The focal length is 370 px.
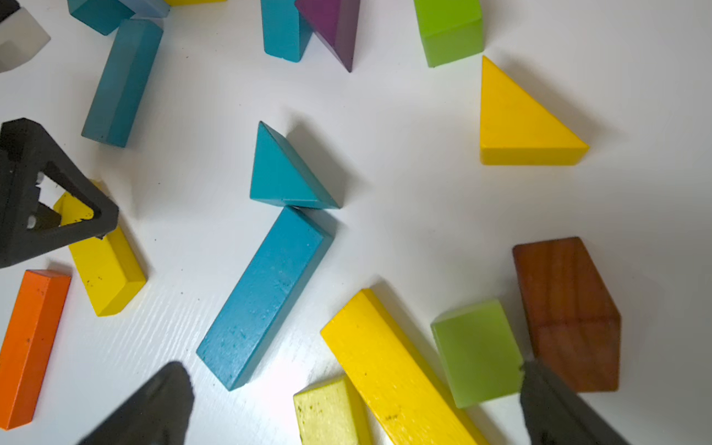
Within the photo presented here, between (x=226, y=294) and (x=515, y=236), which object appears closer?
(x=515, y=236)

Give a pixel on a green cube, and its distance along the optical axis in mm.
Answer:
[479,353], 153 mm

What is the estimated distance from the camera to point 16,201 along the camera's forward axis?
0.614 feet

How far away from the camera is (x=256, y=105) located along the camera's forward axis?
23.3 centimetres

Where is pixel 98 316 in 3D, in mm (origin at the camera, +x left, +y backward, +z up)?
(161, -236, -53)

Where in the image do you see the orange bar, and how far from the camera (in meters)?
[28, 347], 0.250 meters

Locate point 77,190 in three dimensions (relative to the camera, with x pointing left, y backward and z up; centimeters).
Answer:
(16.6, -21.6, 1.9)

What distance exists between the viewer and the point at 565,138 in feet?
0.500

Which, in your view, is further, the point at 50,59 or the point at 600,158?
the point at 50,59

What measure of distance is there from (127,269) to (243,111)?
0.118 m

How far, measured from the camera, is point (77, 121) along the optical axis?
0.918 ft

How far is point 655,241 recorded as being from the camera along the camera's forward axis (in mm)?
164

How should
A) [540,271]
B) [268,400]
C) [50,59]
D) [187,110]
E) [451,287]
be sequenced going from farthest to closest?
[50,59] > [187,110] > [268,400] > [451,287] > [540,271]

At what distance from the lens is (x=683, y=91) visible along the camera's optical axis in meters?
0.166

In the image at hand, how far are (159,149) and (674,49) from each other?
30.0cm

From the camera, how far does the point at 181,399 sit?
0.100 meters

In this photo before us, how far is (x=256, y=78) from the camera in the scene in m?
0.235

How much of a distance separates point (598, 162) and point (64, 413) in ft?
1.107

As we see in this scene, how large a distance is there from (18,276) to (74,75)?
15.3 centimetres
